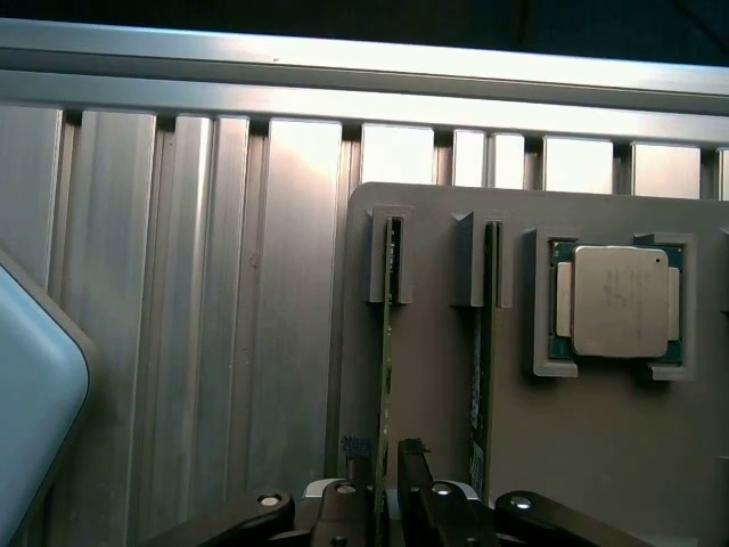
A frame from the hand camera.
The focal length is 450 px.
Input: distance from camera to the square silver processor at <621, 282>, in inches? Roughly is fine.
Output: 7 in
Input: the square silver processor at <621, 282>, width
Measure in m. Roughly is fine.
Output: 0.04 m
